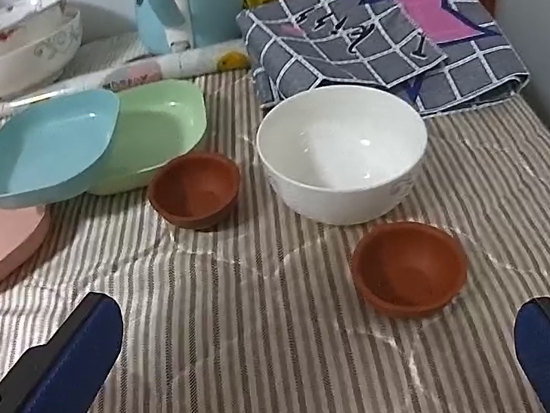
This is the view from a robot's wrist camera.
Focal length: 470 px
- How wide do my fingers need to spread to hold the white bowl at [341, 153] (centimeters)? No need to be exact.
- Side to side, the width of the white bowl at [341, 153] is about 12 centimeters.
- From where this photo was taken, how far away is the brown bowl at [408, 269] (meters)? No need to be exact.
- The brown bowl at [408, 269] appears at a camera distance of 0.30 meters.
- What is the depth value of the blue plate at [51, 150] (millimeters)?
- Along the camera's viewing axis, the blue plate at [51, 150] is 383 millimeters out.
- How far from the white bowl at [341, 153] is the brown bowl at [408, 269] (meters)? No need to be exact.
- The real-world distance between the brown bowl at [408, 269] and the white bowl at [341, 153] is approximately 0.11 meters.
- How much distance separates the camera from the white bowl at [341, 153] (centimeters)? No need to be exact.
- Relative to the camera, the white bowl at [341, 153] sits at a depth of 37 centimeters.
